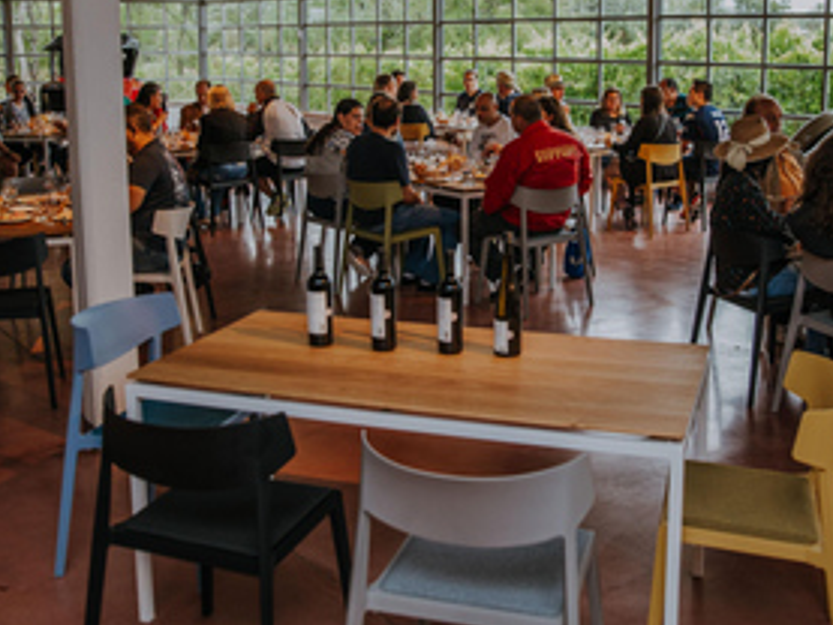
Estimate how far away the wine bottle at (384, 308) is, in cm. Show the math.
Endpoints: (381, 253), (383, 351)
True span: about 29.8 cm
Span in pixels = sqrt((383 - 381)^2 + (351 - 253)^2) = 98 px
Focal length: about 1000 px
Distance = focal length * true span / span in pixels = 1000 * 29.8 / 98 = 304.1 cm
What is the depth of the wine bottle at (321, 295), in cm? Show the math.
Endpoints: (317, 244), (319, 346)
True span: about 31.9 cm
Span in pixels = sqrt((319 - 317)^2 + (346 - 244)^2) = 102 px
Distance = focal length * true span / span in pixels = 1000 * 31.9 / 102 = 312.7 cm
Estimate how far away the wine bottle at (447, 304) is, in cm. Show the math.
Endpoints: (449, 256), (448, 354)
True span: about 29.4 cm
Span in pixels = sqrt((449 - 448)^2 + (354 - 256)^2) = 98 px
Distance = focal length * true span / span in pixels = 1000 * 29.4 / 98 = 300.0 cm
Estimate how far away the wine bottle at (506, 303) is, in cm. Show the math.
Endpoints: (508, 249), (508, 357)
True span: about 32.0 cm
Span in pixels = 357 - 249 = 108 px
Distance = focal length * true span / span in pixels = 1000 * 32.0 / 108 = 296.3 cm
